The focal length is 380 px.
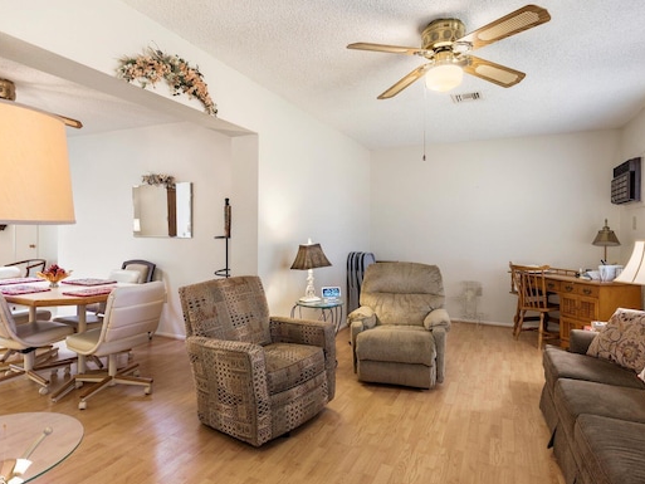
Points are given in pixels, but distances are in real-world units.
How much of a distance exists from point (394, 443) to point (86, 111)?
446 centimetres

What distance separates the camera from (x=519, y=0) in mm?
2148

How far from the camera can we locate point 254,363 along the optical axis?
7.22 ft

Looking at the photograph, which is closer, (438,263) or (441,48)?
(441,48)

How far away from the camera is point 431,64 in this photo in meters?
2.39

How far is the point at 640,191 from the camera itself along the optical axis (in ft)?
13.2

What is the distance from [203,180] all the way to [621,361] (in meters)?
4.23

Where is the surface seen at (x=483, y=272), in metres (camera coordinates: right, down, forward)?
(2.31, 0.43, 5.52)

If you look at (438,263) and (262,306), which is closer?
(262,306)

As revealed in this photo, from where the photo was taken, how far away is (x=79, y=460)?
2.19 meters

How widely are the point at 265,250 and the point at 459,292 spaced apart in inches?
132

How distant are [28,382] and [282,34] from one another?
3603 millimetres

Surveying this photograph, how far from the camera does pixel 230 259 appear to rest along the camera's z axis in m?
3.91

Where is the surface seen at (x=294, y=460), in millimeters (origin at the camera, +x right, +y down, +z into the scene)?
(-159, 1250, 2195)

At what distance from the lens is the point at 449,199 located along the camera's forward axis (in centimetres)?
568

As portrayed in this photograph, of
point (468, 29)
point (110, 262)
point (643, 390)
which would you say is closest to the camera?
point (643, 390)

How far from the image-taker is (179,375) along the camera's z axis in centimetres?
350

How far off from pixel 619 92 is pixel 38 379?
5731 millimetres

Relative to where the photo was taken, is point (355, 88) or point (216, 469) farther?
point (355, 88)

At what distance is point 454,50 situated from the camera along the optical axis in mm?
2439

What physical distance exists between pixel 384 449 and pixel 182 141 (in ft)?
13.2

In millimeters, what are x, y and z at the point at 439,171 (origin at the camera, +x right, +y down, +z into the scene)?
(1746, -1054, 5722)

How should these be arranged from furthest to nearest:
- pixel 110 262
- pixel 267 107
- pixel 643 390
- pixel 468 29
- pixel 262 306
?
1. pixel 110 262
2. pixel 267 107
3. pixel 262 306
4. pixel 468 29
5. pixel 643 390
